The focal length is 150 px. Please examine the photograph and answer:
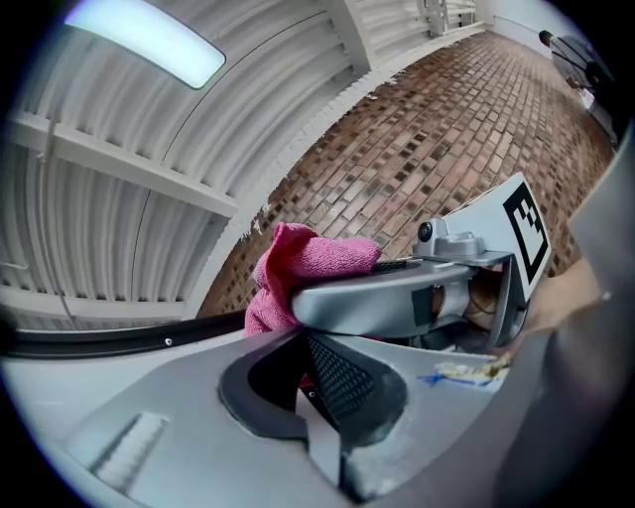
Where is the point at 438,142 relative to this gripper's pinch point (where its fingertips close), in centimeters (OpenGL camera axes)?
(51.3, 55.5, -36.4)

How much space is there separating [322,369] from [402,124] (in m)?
0.950

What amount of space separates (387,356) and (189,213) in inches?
54.64

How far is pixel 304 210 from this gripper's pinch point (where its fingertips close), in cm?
66.5

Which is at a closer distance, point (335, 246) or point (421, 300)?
point (421, 300)

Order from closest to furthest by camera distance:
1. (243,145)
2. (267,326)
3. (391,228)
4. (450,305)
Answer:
(450,305) → (267,326) → (391,228) → (243,145)

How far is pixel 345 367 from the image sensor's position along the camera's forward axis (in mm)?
66

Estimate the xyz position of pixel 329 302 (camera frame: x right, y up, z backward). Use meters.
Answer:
(0.004, -0.024, -0.073)

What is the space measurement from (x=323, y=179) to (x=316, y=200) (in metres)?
0.122

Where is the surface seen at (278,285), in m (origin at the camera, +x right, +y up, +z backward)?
(-0.025, -0.018, -0.085)

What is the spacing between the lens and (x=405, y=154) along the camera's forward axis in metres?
0.536

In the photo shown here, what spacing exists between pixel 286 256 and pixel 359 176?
66.3 centimetres

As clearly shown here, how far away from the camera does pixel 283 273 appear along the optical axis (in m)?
0.087

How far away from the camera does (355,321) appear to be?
0.071 m

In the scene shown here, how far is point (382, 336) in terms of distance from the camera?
2.67 inches

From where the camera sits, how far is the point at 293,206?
74.6 centimetres

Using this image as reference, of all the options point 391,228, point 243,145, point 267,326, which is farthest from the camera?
point 243,145

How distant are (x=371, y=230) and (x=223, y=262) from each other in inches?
38.57

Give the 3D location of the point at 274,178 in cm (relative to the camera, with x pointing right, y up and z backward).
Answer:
(-29.0, 47.6, -85.3)

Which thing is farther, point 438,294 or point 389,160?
point 389,160

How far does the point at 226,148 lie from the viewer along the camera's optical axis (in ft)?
2.607

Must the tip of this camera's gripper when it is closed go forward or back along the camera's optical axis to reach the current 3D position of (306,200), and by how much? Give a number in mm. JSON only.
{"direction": "forward", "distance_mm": 606}

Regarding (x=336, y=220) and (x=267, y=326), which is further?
(x=336, y=220)

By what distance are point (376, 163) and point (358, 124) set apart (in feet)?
1.027

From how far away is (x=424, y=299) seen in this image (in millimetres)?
64

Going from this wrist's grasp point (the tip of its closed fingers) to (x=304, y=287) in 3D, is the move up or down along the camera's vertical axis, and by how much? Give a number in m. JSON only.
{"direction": "up", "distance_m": 0.035}

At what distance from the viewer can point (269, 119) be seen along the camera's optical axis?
821 millimetres
